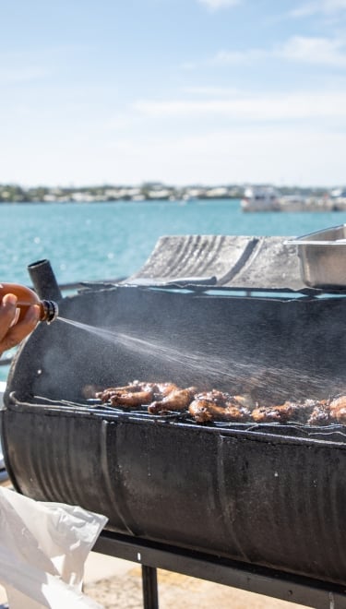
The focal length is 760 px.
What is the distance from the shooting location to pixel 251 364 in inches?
134

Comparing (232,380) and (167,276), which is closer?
(232,380)

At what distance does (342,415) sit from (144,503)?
794 millimetres

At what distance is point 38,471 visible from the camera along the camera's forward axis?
309cm

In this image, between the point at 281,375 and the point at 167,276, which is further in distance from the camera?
the point at 167,276

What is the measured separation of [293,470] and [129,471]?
0.68m

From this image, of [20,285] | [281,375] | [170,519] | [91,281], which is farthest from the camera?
[91,281]

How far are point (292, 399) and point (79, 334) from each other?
3.36 feet

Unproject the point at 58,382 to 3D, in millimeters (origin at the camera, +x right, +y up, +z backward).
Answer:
(-517, -352, -3430)

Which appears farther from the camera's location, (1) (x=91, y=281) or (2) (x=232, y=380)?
(1) (x=91, y=281)

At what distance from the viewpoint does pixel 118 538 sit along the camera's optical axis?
2953mm

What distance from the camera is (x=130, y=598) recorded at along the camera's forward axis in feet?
11.9

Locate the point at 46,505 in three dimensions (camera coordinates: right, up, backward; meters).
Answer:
(-0.46, -0.73, -2.76)

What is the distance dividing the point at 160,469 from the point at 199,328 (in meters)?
1.04

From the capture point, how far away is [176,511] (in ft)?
8.89

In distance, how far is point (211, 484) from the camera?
2572 mm

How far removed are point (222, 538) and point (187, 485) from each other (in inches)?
8.6

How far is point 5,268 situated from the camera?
40.0 m

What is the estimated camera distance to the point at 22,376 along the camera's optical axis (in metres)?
3.25

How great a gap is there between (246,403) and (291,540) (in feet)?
2.63

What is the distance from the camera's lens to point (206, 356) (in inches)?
138

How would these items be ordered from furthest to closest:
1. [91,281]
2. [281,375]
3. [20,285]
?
[91,281] > [281,375] > [20,285]

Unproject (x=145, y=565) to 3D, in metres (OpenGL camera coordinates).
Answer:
(-0.10, -0.98, -2.87)
